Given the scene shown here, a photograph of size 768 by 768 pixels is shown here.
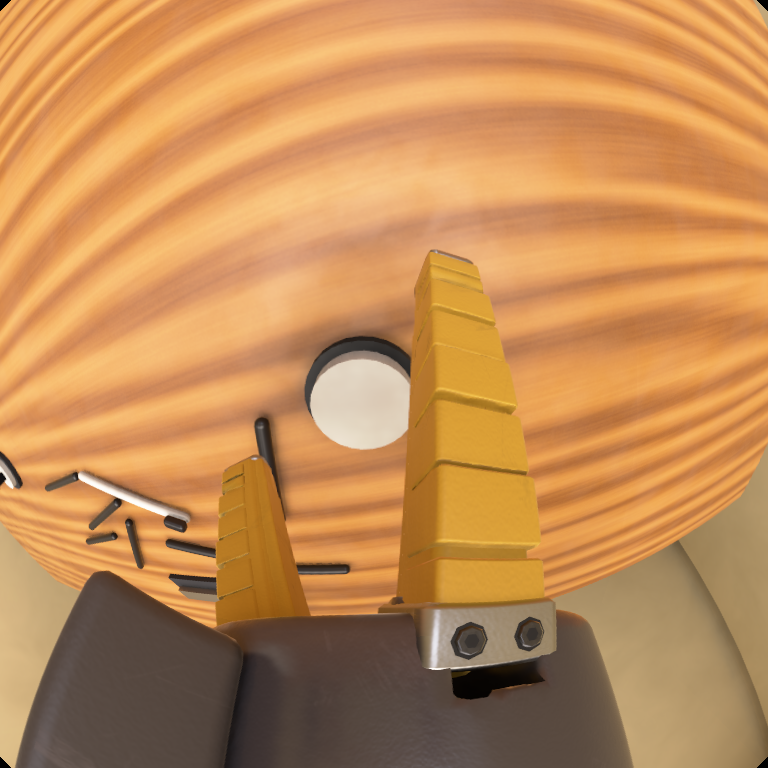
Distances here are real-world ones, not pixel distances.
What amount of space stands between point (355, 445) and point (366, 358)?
5.6 centimetres

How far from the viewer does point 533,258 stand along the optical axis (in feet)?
0.528

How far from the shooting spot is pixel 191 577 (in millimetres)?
327

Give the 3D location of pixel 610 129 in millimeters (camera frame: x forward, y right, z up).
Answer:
(118, 138, 155)

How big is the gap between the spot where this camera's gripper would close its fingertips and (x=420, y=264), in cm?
9.2

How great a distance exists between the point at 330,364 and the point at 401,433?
0.191 feet

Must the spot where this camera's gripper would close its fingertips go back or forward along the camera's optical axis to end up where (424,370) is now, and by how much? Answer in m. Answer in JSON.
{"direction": "back", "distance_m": 0.074}

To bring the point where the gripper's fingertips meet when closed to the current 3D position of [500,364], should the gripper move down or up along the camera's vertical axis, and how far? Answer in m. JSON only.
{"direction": "up", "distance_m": 0.027}

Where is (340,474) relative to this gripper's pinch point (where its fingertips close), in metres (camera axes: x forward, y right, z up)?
(0.092, -0.035, -0.044)

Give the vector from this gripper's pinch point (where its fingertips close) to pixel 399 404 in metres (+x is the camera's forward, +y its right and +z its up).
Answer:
(0.037, 0.006, 0.011)

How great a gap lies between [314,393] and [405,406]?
0.051 m

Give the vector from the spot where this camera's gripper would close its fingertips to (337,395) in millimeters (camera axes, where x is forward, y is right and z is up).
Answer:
(33, -27, 17)

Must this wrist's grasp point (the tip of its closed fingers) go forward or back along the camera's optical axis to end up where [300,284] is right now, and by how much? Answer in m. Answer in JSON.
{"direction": "forward", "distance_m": 0.029}

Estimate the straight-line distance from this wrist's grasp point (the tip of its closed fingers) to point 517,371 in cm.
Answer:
10.4

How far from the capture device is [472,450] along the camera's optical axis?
48mm

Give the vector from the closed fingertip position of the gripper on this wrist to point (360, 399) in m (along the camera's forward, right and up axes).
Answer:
(0.034, -0.015, 0.014)

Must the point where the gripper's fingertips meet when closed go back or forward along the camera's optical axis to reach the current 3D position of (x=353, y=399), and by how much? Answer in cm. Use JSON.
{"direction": "forward", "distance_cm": 3.4}

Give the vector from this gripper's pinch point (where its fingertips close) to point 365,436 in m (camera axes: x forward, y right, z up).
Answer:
(0.045, -0.013, -0.008)

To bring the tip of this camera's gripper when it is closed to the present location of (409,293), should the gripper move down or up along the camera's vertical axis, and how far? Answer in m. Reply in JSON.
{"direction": "up", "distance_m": 0.072}

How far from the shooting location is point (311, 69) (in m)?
0.110
